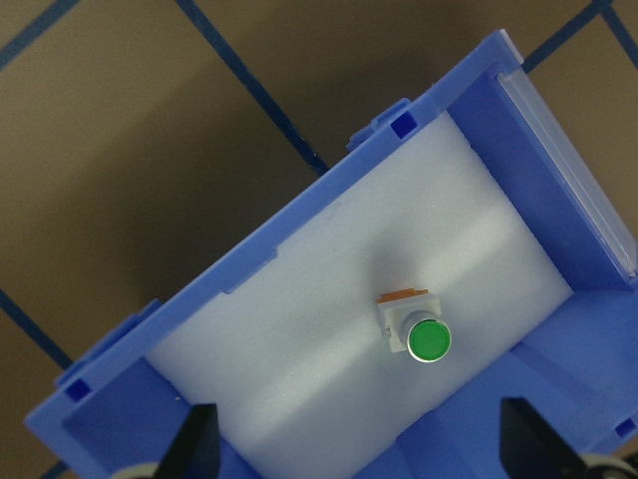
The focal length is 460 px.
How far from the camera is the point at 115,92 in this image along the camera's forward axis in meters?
0.323

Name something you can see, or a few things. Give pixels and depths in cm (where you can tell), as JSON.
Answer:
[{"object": "button", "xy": [422, 335], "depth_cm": 31.0}, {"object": "blue bin", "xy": [299, 225]}]

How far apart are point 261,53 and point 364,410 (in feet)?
0.915

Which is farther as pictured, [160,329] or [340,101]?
[340,101]

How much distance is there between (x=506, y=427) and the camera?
139 millimetres

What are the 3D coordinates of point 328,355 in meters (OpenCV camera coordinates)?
(0.004, 0.089, 0.353)

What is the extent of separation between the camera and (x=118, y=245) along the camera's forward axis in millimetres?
337

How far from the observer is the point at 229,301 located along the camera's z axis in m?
0.340

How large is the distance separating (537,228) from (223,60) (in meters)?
0.260

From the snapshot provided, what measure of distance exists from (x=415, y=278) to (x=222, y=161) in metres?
0.168

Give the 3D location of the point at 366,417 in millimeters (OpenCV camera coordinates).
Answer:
(34, 140, 362)

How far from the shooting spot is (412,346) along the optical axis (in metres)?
0.310

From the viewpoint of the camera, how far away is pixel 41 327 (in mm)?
340

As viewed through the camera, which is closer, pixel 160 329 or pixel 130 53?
pixel 160 329

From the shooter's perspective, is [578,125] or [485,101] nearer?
[485,101]

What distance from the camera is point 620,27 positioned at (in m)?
0.348

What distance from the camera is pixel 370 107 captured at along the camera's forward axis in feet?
1.117

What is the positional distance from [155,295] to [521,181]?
0.908ft
